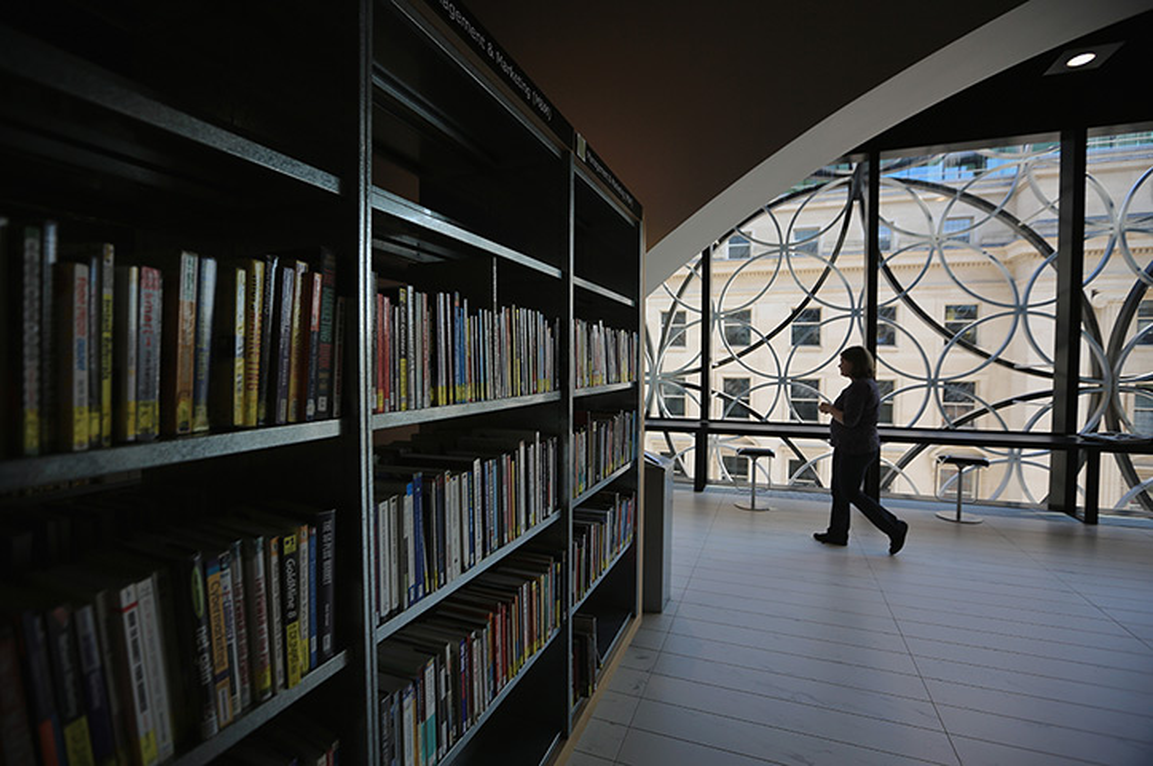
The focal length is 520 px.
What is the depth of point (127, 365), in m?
0.71
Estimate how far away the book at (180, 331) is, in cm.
77.6
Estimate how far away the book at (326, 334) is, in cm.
98.4
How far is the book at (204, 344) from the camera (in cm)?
81.0
